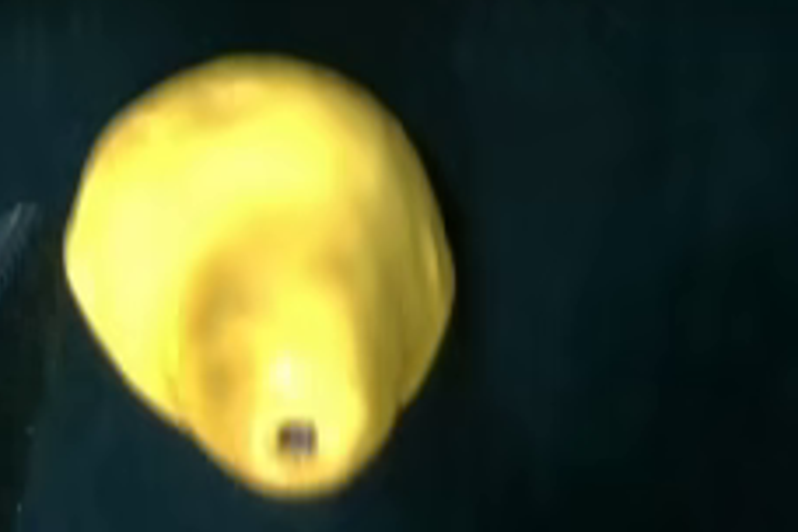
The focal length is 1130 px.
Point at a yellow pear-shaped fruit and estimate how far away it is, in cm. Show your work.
Pixel: (257, 250)
Endpoints: (149, 400), (388, 115)
Size in pixels = √((388 - 149)² + (400 - 115)²) = 372 px
Real size ≈ 6.3 cm
Depth = focal length × real size / size in pixels = 1130 × 6.3 / 372 = 19.1 cm
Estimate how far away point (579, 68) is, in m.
0.231
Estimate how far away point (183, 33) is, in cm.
22.8
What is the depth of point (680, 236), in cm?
23.9
